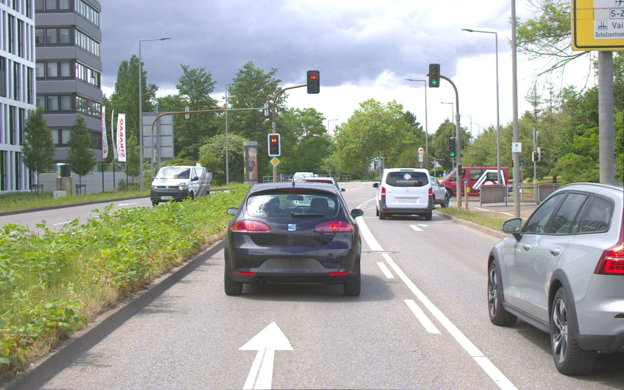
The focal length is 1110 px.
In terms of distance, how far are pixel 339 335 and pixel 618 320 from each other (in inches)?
149

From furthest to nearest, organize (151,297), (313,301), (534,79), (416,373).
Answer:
(534,79), (313,301), (151,297), (416,373)

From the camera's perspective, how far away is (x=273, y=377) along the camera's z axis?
8.52m

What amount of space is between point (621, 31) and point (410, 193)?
16.8 m

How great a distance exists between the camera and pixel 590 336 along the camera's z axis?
791cm

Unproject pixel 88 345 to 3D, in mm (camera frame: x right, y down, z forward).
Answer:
(-1869, 1291, 9390)

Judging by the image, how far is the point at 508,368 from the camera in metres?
8.99

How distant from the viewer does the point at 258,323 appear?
11550 mm

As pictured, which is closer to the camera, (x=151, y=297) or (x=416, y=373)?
(x=416, y=373)

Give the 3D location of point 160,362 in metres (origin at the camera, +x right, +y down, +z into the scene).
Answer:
(-1.22, 1.39, 9.08)

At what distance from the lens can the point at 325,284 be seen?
43.1 feet

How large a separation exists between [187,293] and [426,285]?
3.57 metres

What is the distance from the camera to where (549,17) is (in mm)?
37387

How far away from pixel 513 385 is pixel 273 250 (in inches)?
210

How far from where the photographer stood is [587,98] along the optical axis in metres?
47.1

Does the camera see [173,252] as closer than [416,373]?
No

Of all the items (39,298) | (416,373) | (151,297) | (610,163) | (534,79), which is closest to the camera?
(416,373)

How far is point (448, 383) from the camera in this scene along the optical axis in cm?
833

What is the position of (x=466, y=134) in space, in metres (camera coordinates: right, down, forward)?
(6.52, -2.32, 46.29)

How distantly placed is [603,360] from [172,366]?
11.1 ft

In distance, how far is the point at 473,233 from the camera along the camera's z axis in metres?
30.5

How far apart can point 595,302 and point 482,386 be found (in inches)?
43.4
